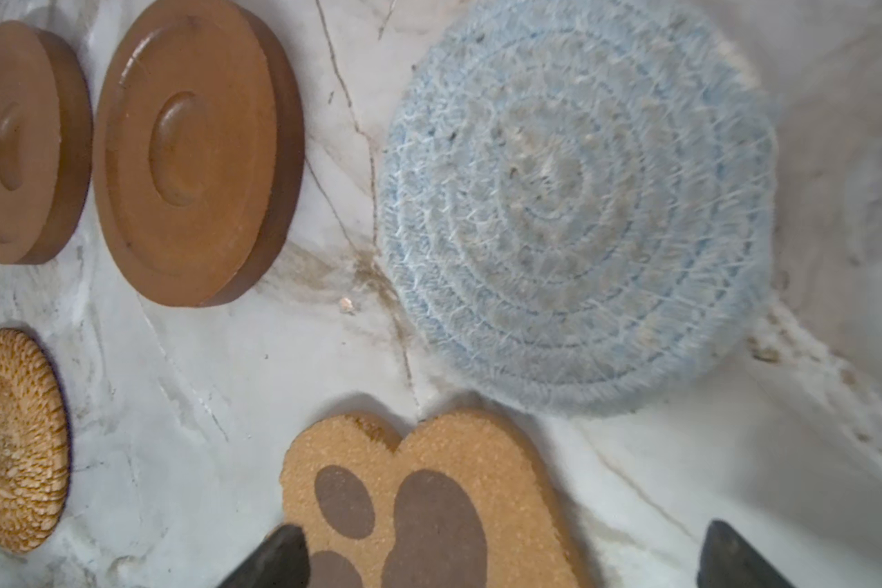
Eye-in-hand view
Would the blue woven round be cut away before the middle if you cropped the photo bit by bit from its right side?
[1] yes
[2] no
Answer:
[1] yes
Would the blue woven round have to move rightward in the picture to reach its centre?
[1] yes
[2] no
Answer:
[2] no
